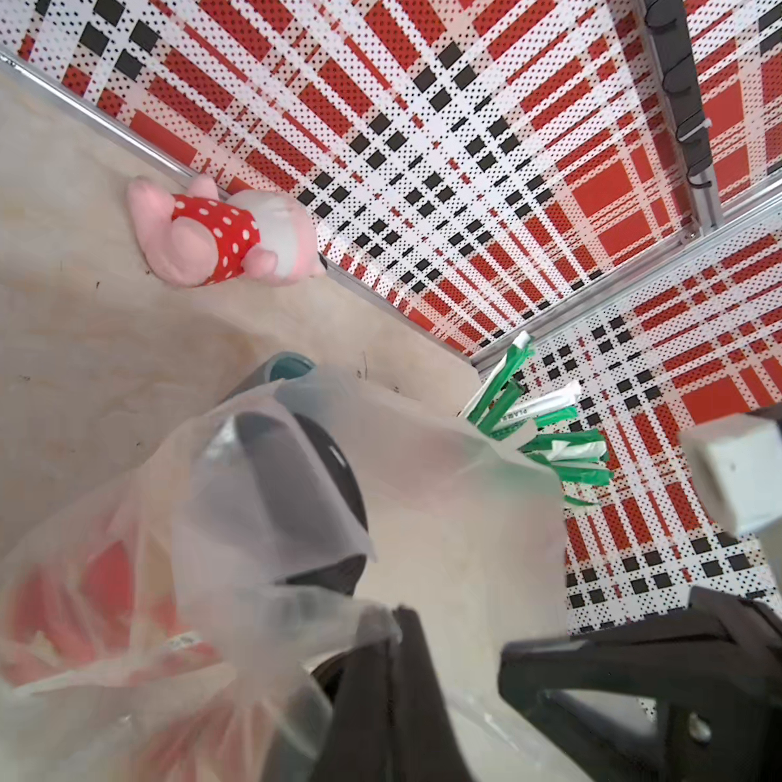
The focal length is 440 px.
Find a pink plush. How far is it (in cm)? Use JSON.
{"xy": [207, 240], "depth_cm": 34.7}
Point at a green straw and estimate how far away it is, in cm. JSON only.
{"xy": [503, 403], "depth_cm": 48.3}
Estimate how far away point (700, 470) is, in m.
0.152
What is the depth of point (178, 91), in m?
0.461
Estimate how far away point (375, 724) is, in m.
0.065
